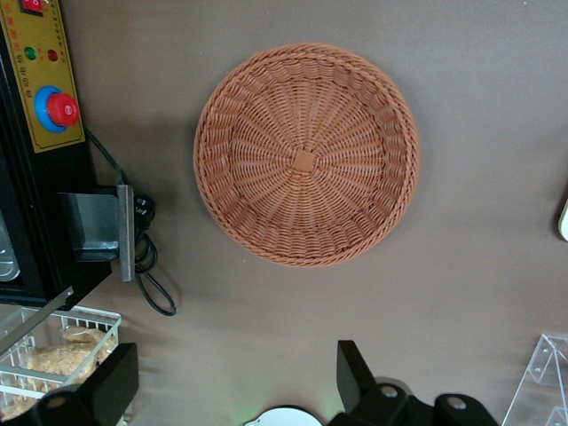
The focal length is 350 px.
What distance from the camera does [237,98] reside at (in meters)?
0.447

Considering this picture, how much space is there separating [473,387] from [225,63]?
677 mm

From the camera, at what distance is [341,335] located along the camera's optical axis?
0.605m

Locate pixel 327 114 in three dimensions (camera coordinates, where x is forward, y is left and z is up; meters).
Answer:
(0.458, -0.054, 0.138)

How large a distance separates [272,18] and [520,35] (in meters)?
0.303

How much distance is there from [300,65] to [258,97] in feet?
0.237

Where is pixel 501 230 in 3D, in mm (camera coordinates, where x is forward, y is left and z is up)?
(504, -317, -19)

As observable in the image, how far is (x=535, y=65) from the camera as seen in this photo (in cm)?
42.3

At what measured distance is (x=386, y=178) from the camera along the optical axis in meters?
0.472

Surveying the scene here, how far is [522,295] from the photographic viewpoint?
538 mm

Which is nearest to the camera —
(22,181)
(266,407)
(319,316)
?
(22,181)

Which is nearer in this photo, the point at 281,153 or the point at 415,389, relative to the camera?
the point at 281,153

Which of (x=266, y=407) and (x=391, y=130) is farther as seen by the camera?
(x=266, y=407)

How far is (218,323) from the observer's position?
2.059ft

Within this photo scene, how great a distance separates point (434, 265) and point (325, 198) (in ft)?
0.674

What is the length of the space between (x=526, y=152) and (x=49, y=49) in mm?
642

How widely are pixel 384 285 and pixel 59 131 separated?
52.7cm

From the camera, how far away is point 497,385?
0.605 metres

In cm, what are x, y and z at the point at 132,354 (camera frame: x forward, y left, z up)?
(13.9, 6.3, -5.6)

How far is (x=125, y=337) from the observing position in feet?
2.195

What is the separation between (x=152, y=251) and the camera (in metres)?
0.583

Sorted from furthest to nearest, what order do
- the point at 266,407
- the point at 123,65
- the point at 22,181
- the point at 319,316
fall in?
the point at 266,407, the point at 319,316, the point at 123,65, the point at 22,181

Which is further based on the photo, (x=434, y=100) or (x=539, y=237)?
(x=539, y=237)
